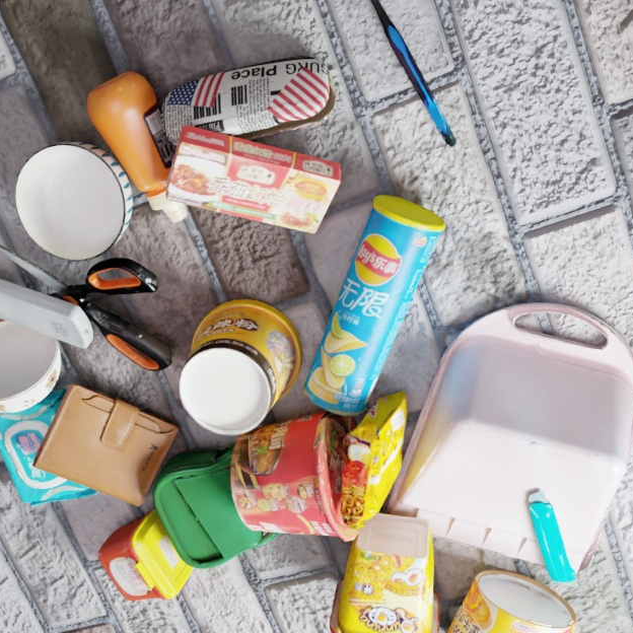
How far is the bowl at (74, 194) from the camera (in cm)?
93.5
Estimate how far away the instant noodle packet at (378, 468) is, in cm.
93.9
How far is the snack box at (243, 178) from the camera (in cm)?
87.6
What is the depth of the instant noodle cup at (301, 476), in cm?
97.1
